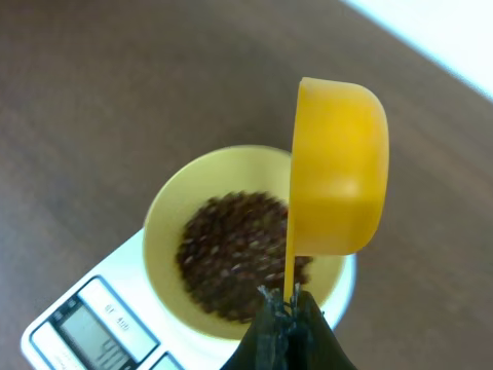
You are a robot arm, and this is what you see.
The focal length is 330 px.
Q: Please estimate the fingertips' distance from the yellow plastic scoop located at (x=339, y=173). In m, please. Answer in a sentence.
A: The yellow plastic scoop located at (x=339, y=173) is located 0.046 metres from the end effector's fingertips.
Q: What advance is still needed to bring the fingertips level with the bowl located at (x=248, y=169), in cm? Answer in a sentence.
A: Measured along the approach axis, the fingertips are short of the bowl located at (x=248, y=169) by 14.5 centimetres.
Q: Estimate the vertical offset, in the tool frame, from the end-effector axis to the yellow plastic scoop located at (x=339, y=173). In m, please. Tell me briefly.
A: Move the gripper 0.027 metres up.
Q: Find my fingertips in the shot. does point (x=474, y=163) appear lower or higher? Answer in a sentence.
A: In the shot, point (x=474, y=163) appears higher than the fingertips.
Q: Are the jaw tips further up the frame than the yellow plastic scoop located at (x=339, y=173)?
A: No.
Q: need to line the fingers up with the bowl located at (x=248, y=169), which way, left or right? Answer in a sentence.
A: With respect to the fingers, the bowl located at (x=248, y=169) is located on the left.
